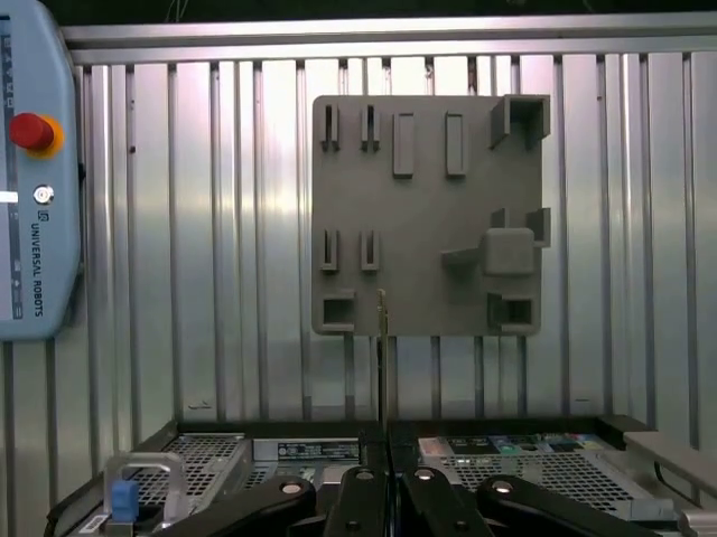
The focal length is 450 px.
Could you estimate how far the spot at 575,308 is from the camera? In cm, please. Leave out the unit.
40.6
I'd like to know the distance between the ribbed table seen at 203,337 and the spot seen at 426,214. In cm, please. Leave out the unit.
23.3
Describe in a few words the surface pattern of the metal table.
parallel grooves
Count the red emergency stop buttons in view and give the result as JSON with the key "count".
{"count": 1}
Camera-to-spot seen at 426,214 range? In cm, please. Leave out the unit.
40.0
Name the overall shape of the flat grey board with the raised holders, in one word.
square
